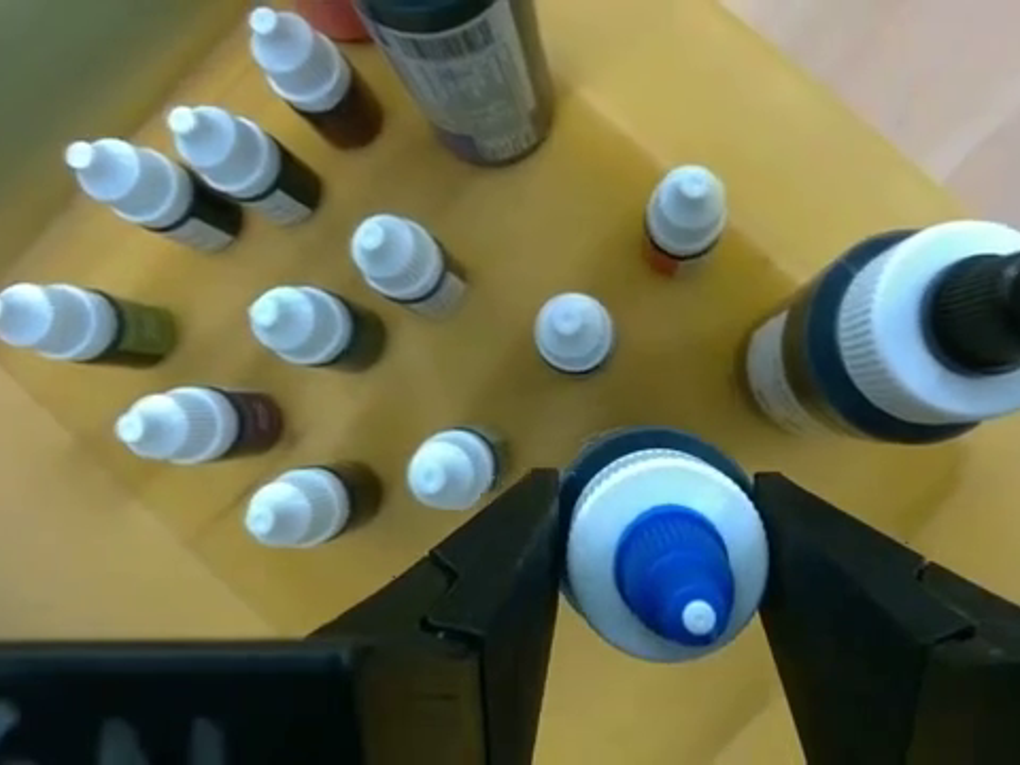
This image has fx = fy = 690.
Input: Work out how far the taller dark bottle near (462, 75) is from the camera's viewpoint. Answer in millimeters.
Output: 139 millimeters, roughly.
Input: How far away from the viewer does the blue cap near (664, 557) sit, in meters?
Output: 0.079 meters, roughly.
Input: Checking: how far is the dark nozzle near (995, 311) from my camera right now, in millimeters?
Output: 80 millimeters, roughly.
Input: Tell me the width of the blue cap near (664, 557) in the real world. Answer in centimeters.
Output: I'd put it at 1.4 centimeters.
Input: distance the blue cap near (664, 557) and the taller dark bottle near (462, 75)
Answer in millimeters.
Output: About 108 millimeters.
